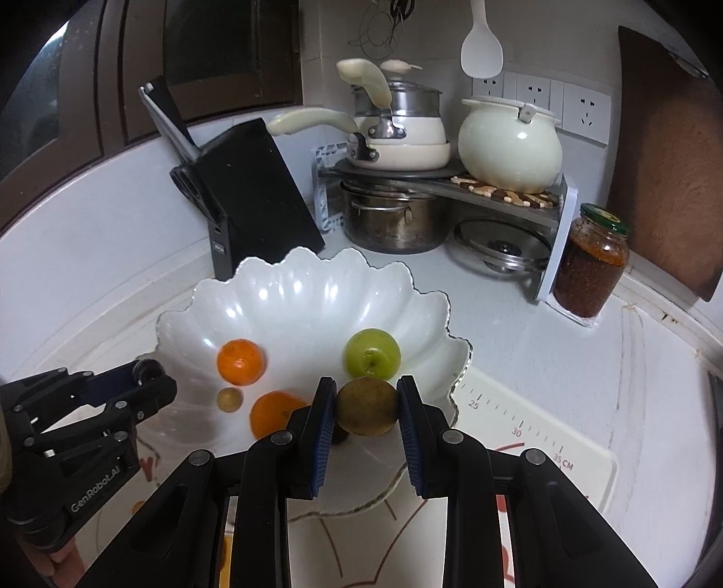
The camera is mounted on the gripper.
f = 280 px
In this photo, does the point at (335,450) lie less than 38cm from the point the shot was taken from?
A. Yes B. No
A

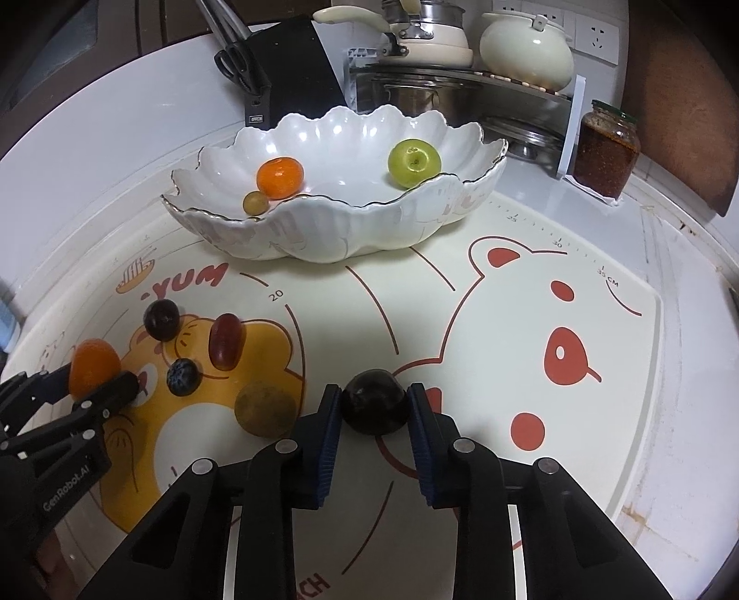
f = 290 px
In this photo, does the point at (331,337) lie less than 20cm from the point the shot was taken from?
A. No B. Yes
B

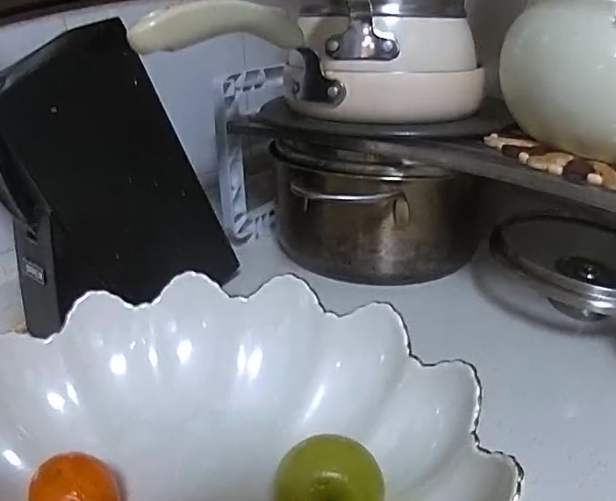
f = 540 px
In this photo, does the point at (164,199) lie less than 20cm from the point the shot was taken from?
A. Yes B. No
B

